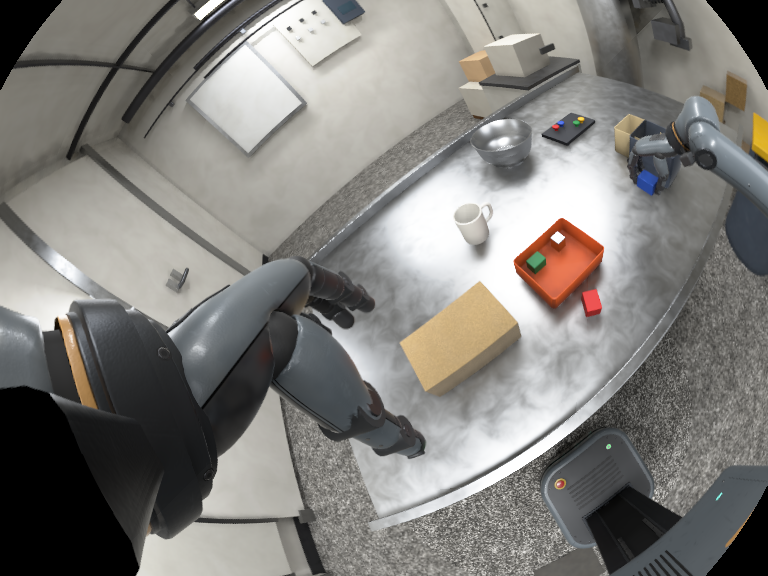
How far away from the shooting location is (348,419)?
91 millimetres

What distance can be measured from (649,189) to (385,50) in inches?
140.56

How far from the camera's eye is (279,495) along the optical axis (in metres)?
1.252

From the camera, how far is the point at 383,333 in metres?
0.699

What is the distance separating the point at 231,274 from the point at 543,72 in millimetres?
3463

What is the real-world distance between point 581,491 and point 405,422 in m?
1.109

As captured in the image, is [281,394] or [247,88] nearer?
[281,394]

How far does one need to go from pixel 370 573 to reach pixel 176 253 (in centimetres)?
295.4

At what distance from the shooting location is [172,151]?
220.1 cm

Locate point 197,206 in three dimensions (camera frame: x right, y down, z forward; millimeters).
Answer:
(-2519, -1101, 2767)

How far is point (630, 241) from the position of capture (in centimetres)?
41.2

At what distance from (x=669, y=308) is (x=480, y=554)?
1375 mm

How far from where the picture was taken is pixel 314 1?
160.9 centimetres

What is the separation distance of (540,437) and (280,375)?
1.645ft

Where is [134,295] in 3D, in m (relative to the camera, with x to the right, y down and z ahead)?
(-1.776, 0.053, 1.246)

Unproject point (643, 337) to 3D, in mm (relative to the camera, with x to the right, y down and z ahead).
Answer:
(512, 98, 323)

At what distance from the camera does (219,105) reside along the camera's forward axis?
2.082 m

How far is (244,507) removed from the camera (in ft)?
3.247

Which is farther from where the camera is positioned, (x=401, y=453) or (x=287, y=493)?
(x=287, y=493)

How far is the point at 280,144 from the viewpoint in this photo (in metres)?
2.795

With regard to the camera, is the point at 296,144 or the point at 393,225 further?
the point at 296,144

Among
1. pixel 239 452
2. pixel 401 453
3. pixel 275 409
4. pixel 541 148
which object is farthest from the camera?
pixel 275 409

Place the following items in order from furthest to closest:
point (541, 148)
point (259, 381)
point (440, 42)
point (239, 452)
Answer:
point (440, 42), point (239, 452), point (541, 148), point (259, 381)
